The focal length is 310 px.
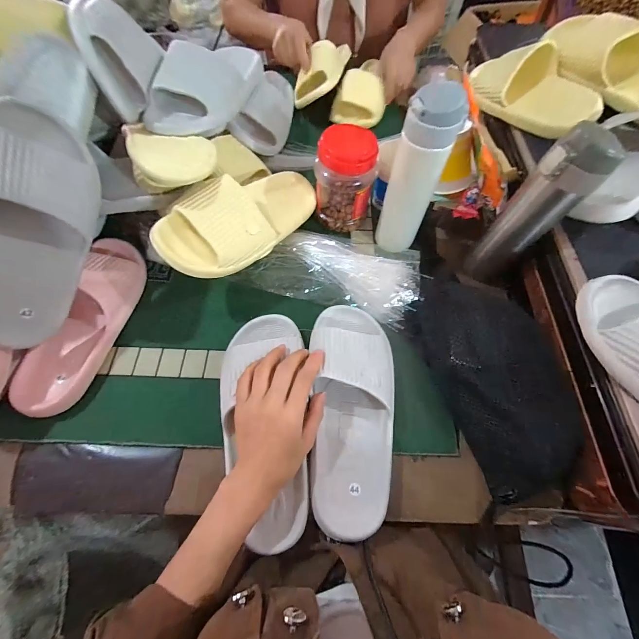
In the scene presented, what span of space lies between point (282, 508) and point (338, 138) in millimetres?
478

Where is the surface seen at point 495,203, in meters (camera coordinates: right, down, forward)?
(0.253, -0.168, 0.445)

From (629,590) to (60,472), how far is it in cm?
95.7

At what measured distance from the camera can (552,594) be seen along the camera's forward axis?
836 millimetres

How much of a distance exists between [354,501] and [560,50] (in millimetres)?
745

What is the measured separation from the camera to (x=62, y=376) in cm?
39.3

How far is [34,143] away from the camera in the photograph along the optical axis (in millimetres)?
322

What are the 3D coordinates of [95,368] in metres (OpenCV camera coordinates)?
(-0.296, 0.064, 0.407)

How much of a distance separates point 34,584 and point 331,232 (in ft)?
2.283

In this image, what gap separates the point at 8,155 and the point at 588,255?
66.3 centimetres

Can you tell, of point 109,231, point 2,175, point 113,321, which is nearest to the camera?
point 2,175

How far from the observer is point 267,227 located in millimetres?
430

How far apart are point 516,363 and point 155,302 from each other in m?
0.509

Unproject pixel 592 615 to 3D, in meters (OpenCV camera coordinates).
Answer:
(0.726, 0.787, 0.822)

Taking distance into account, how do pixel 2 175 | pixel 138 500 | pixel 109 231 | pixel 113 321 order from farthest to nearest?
pixel 109 231 > pixel 113 321 > pixel 138 500 > pixel 2 175

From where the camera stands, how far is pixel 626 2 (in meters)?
0.695

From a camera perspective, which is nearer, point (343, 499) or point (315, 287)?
point (343, 499)

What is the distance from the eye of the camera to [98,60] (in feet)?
1.314

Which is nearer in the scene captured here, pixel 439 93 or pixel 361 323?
pixel 439 93

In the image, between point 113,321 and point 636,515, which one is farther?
point 113,321

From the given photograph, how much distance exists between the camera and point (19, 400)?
14.49 inches

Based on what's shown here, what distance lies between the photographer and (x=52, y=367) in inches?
15.33

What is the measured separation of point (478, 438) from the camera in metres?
0.384
